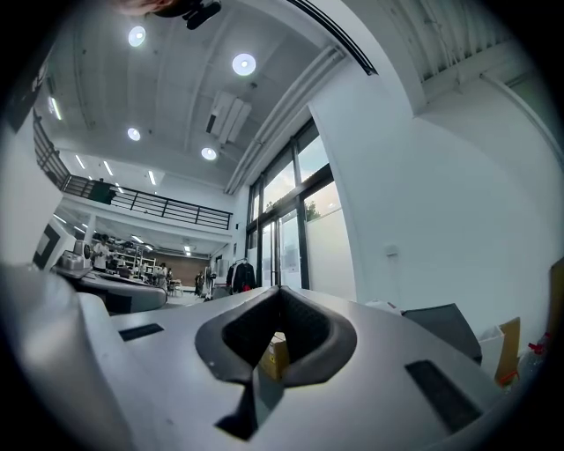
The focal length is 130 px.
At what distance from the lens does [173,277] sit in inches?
213.17

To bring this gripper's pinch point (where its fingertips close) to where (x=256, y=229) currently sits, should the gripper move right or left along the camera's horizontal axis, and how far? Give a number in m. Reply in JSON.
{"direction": "left", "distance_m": 0.727}

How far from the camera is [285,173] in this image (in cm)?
347.3

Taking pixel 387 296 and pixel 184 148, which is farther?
pixel 184 148

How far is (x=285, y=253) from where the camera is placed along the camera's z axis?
2639 mm

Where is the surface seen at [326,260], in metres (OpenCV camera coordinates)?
(0.683, 0.568, 1.859)

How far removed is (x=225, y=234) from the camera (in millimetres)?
5229

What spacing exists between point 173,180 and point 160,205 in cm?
134.6

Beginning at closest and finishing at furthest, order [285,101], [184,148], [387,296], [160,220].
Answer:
1. [387,296]
2. [285,101]
3. [160,220]
4. [184,148]

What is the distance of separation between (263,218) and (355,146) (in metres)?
2.788

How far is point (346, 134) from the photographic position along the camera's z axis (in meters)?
1.517

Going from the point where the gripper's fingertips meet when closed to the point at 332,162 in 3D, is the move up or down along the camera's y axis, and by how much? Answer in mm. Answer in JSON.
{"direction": "up", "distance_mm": 864}

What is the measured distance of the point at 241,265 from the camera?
3.212 meters

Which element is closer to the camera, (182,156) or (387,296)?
(387,296)

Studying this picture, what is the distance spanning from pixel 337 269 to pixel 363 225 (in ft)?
2.546

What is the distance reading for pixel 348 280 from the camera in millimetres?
1503

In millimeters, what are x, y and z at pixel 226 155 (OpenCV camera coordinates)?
(-2127, -2662, 4826)

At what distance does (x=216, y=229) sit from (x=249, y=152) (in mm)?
3220

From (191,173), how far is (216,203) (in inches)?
71.52

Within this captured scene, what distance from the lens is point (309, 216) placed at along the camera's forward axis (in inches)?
92.66

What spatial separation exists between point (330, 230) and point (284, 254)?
1.137 m

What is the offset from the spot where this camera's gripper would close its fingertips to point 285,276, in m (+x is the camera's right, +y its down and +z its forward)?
(0.107, 1.015, 2.393)

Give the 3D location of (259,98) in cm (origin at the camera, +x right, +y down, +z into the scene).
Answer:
(-62.1, -376.1, 316.8)

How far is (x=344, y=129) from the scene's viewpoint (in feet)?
5.154

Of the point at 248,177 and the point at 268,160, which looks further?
the point at 248,177

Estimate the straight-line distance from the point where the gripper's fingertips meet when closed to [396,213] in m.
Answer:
1.337

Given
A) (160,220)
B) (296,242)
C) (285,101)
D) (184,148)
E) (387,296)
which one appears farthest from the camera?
(184,148)
